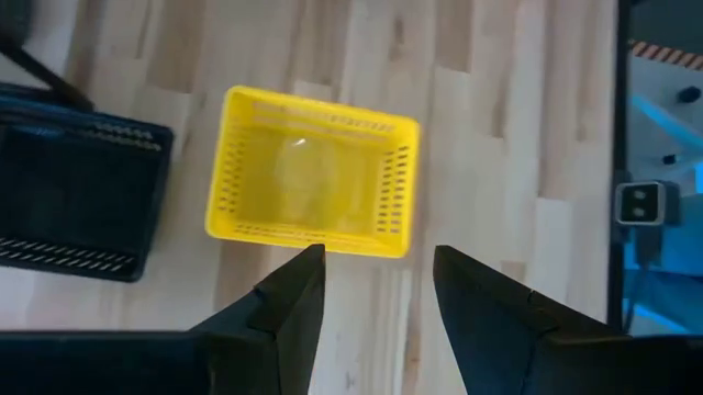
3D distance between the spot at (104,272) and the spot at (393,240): 212 mm
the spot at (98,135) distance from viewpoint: 280 mm
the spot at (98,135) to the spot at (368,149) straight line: 225 mm
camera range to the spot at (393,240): 296 mm
